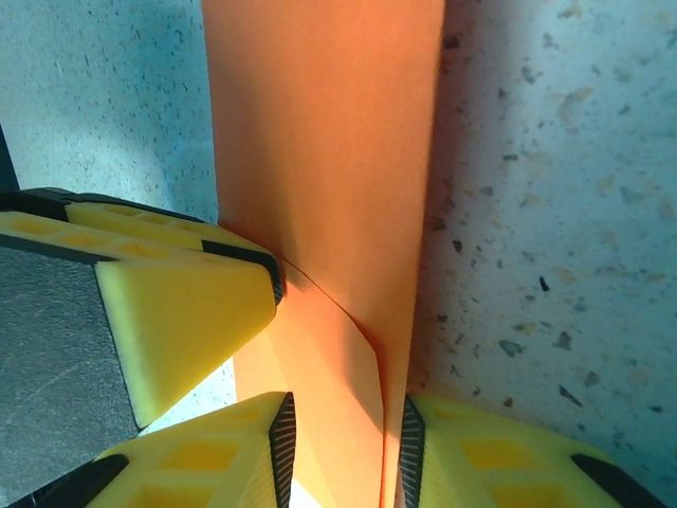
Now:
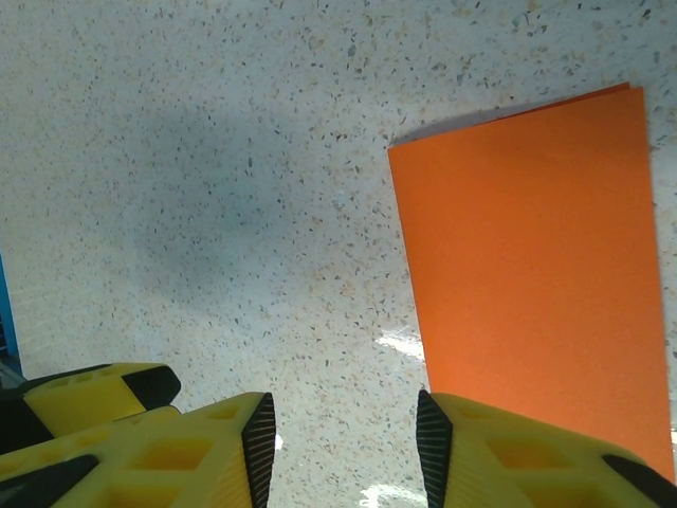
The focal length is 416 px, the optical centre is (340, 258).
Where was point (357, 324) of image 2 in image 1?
hidden
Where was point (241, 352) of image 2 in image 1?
hidden
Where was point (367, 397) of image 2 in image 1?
hidden
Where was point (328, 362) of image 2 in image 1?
hidden
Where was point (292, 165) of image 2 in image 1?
[105, 51]
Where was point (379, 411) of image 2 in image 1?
hidden
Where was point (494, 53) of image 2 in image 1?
out of view
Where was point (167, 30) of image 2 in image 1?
out of view
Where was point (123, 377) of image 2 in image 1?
moved
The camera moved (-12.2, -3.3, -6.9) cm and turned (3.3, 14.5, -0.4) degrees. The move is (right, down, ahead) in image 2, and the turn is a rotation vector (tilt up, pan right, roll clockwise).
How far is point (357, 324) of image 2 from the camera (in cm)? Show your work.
Match in image 1: hidden, so can't triangulate
Depth by eye ≈ 22.5 cm
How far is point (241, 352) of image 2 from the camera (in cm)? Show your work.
Match in image 1: hidden, so can't triangulate
Depth by eye ≈ 28.2 cm
